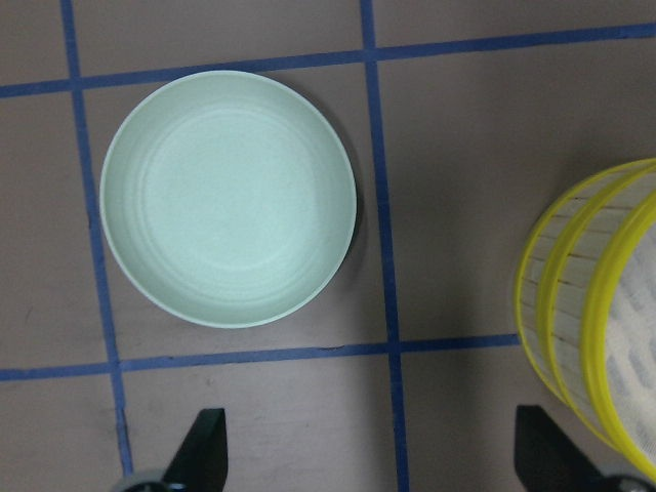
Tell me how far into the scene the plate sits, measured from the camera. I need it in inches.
15.4 inches.
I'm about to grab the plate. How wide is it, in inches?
7.9 inches.
